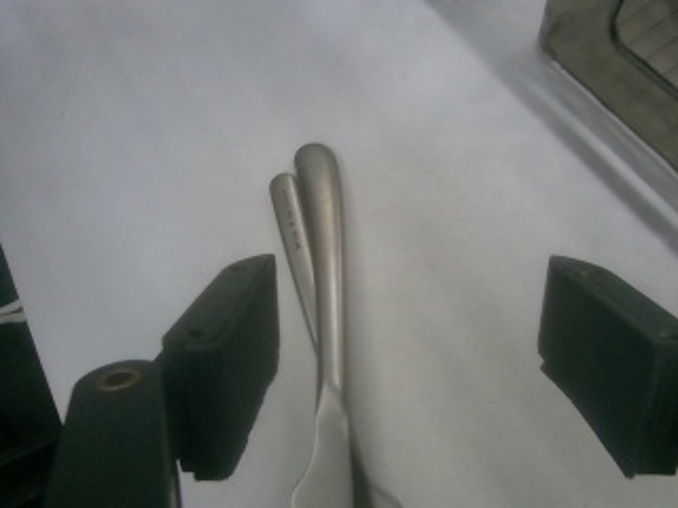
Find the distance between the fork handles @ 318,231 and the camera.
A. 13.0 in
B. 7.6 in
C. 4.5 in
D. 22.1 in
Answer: B. 7.6 in
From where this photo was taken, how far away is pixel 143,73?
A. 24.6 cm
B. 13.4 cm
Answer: A. 24.6 cm
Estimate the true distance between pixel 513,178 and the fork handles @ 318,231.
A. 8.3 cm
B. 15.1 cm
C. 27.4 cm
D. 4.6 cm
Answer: A. 8.3 cm
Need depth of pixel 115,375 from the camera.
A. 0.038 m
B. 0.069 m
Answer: B. 0.069 m
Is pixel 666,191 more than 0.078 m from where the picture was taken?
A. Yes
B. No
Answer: A. Yes
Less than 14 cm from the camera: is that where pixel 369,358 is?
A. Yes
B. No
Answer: B. No
